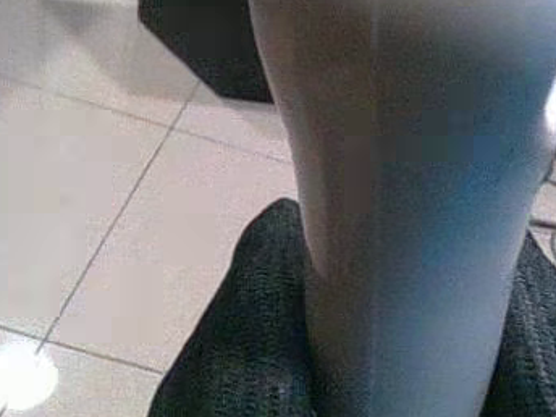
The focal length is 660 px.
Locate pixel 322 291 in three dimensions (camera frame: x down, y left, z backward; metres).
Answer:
(0.008, -0.004, -0.062)

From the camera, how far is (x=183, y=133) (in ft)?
3.869

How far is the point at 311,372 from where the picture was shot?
2.61 inches

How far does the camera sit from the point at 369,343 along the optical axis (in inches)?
2.36

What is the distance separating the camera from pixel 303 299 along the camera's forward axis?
0.227ft

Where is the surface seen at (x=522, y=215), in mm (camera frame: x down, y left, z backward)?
(1, -22, -57)

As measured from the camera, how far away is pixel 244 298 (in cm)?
7.1

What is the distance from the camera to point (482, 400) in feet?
0.202

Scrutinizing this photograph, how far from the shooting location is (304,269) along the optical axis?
2.59 inches

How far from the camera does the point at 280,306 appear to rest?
0.227 feet

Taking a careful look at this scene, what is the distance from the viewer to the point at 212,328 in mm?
71

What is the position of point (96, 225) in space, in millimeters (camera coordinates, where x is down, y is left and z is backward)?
(25, 260, -973)
